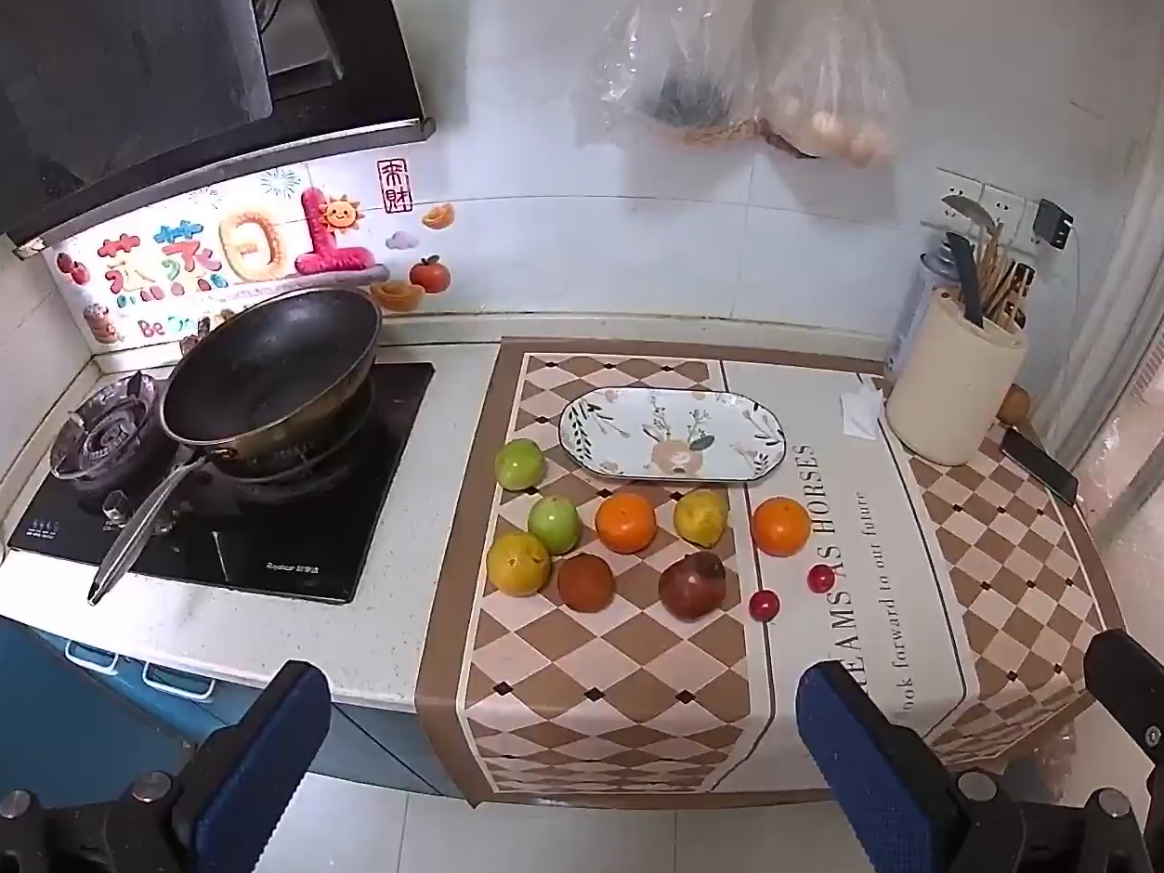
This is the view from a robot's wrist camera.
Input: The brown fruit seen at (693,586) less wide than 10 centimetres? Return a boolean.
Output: true
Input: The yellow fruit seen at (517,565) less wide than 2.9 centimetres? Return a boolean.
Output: false
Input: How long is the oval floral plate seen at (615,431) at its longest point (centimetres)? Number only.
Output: 28.0
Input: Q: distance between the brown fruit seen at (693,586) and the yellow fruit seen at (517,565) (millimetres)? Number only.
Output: 164
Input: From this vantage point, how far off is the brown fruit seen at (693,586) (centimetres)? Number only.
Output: 50.5
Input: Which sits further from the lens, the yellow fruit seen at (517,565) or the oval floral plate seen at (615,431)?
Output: oval floral plate
